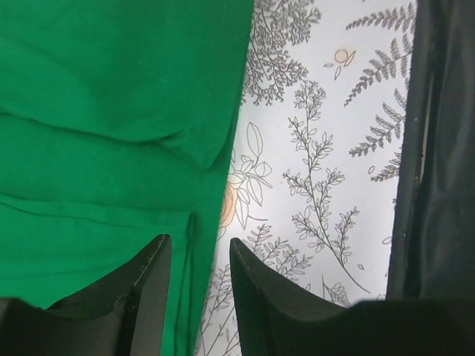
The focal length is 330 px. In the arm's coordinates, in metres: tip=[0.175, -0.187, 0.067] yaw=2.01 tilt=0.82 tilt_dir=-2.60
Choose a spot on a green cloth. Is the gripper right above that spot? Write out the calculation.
Green cloth: at (89, 112)
Where the gripper would land: (207, 227)
Offset right in the image ≈ -0.067 m
Offset up in the image ≈ 0.067 m
Image right, in the arm's axes = (cos(yaw), sin(yaw)) = (cos(2.01), sin(2.01)) = (-0.425, 0.905)
Image up, in the arm's axes = (-sin(yaw), cos(yaw)) = (-0.905, -0.425)
Move = offset right * image right + offset up * image up = -0.067 * (-0.425, 0.905) + 0.067 * (-0.905, -0.425) = (-0.032, -0.089) m
Goal = tip + move = (0.175, -0.187) + (-0.032, -0.089) = (0.143, -0.276) m
Length of the move = sqrt((-0.032)^2 + (-0.089)^2) = 0.095 m
Lined up (within 0.02 m)? 0.095 >= 0.02, so no
